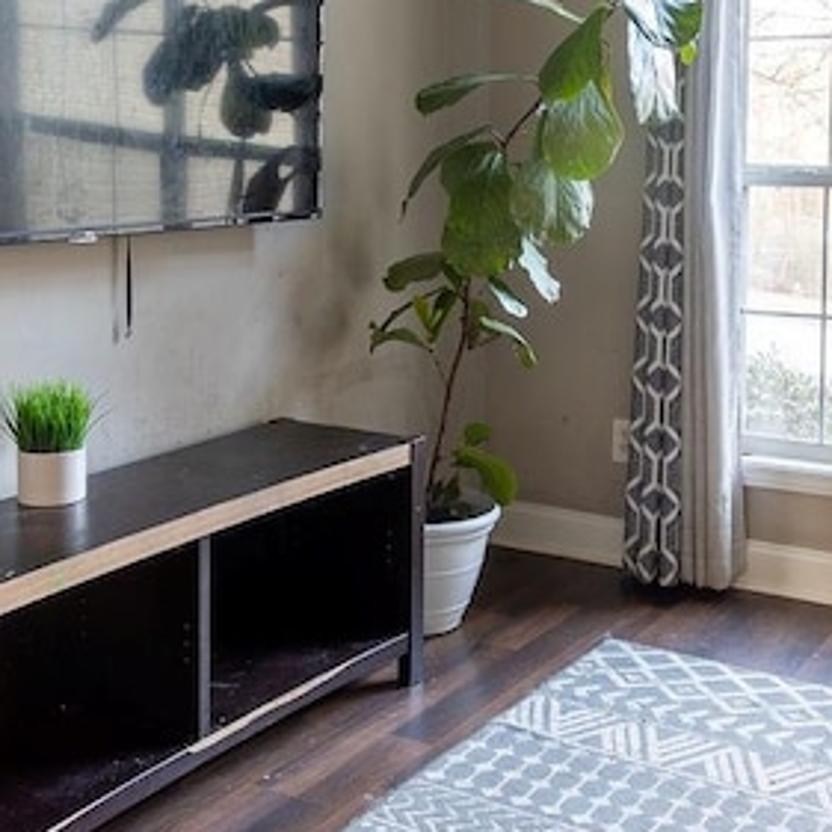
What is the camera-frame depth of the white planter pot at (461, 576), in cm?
324.8
